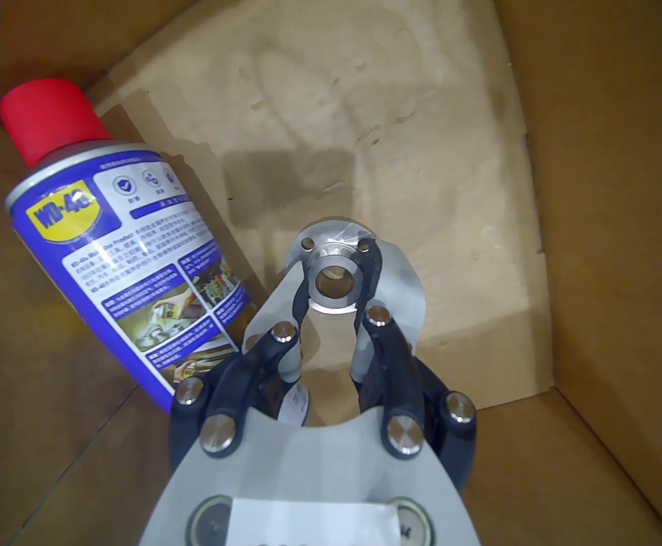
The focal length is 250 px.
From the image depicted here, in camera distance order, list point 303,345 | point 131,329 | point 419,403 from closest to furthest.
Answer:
point 419,403 → point 131,329 → point 303,345

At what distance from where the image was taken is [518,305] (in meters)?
0.14

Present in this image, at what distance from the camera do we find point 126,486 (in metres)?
0.10

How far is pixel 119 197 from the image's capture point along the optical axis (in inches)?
3.22

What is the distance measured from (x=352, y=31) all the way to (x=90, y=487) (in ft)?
0.71

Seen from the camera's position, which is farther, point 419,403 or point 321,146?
point 321,146

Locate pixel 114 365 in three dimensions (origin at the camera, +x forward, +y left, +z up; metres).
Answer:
(0.113, 0.100, -0.048)

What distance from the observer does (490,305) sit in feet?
0.48

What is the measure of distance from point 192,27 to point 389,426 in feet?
0.56

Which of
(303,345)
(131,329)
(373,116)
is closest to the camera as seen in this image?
(131,329)

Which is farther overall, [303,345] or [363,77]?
[303,345]

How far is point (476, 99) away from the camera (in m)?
0.11

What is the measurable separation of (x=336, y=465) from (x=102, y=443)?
0.11m

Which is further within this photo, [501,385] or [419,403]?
[501,385]

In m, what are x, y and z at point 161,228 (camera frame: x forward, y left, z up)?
(0.091, 0.061, 0.014)

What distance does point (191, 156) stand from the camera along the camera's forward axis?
124mm

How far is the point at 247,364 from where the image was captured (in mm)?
76

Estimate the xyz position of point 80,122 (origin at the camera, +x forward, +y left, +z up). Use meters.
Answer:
(0.087, 0.094, 0.056)

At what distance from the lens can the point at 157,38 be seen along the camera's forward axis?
104 mm

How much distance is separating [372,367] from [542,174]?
0.12 m

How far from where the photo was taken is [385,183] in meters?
0.12

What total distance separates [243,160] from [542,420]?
250mm

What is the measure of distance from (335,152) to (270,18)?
0.06m
